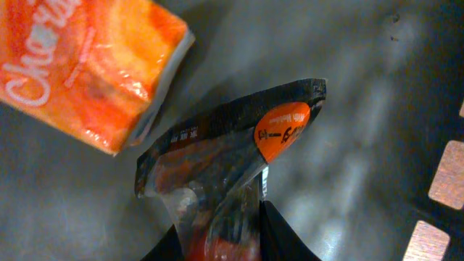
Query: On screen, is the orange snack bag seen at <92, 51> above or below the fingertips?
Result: above
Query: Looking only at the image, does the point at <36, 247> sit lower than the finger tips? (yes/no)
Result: yes
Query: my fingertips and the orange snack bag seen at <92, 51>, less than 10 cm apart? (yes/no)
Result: yes
